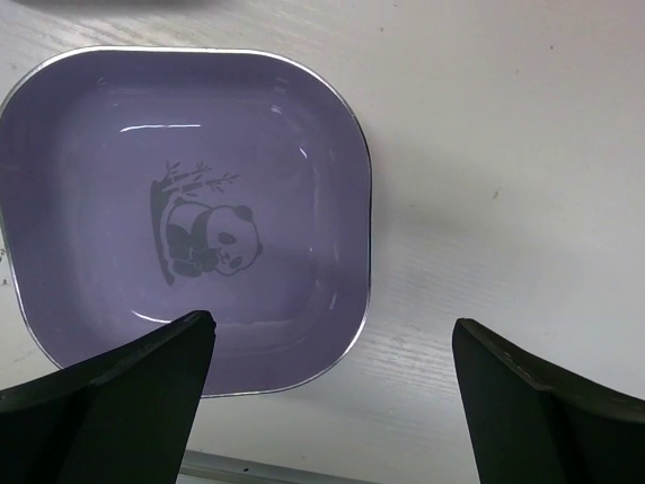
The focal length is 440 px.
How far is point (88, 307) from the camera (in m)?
0.212
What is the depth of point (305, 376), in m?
0.204
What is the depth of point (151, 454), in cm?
10.6
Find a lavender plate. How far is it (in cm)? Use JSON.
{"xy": [171, 181], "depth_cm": 20.2}
